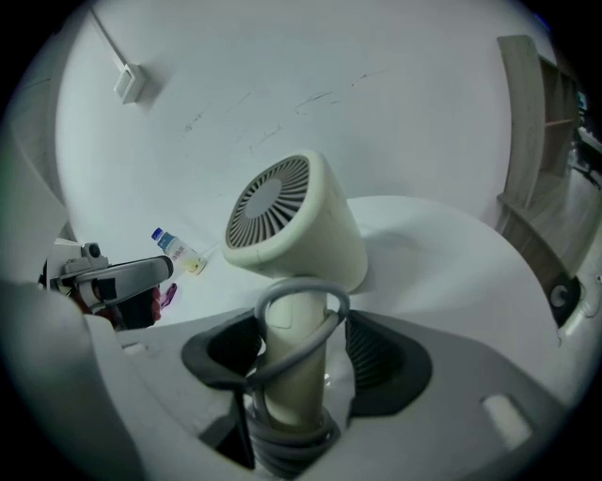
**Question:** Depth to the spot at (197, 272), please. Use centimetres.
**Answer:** Approximately 40.7 cm.

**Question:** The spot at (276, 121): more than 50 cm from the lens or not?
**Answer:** nope

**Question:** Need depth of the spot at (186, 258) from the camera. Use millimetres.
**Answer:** Estimated at 381 mm.

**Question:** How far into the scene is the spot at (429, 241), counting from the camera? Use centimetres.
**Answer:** Somewhere near 12.5 cm.

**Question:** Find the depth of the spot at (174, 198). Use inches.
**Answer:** Somewhere near 14.6 in.

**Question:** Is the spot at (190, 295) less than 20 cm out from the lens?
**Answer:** nope

